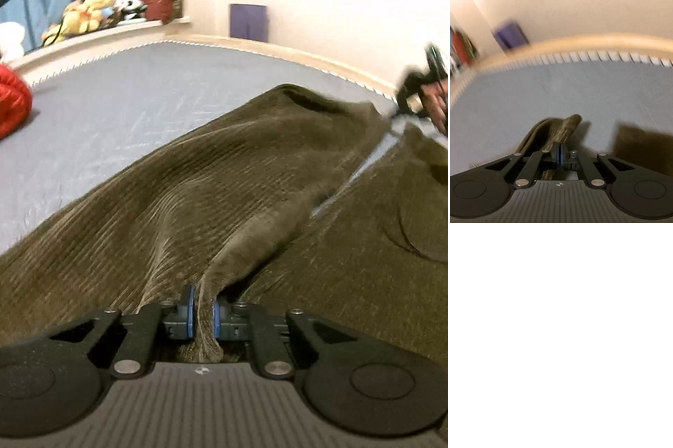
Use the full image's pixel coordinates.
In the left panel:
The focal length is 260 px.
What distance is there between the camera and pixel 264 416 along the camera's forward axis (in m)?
0.043

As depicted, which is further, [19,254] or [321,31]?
[321,31]

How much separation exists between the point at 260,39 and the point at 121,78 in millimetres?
806

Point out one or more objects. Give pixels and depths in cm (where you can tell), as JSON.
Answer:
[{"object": "grey mattress", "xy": [90, 113], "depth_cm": 43.8}, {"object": "brown pants", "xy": [228, 193]}]

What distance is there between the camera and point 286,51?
762 mm

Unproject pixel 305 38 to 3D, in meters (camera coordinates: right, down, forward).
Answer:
(0.417, -0.903, 0.966)

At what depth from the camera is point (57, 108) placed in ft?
1.608

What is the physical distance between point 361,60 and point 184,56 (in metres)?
0.785

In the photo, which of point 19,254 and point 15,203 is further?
point 15,203

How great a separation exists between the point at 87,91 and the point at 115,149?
0.386m

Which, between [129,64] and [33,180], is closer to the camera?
[33,180]

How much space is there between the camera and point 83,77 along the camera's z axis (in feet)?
2.232

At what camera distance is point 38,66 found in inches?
27.67

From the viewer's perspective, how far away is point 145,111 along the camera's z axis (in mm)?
426

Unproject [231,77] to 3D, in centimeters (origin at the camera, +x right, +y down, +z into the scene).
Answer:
(2.6, -37.0, 57.2)

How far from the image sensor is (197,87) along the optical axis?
20.22 inches

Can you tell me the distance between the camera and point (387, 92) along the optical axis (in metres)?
0.610

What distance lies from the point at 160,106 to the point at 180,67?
314 millimetres
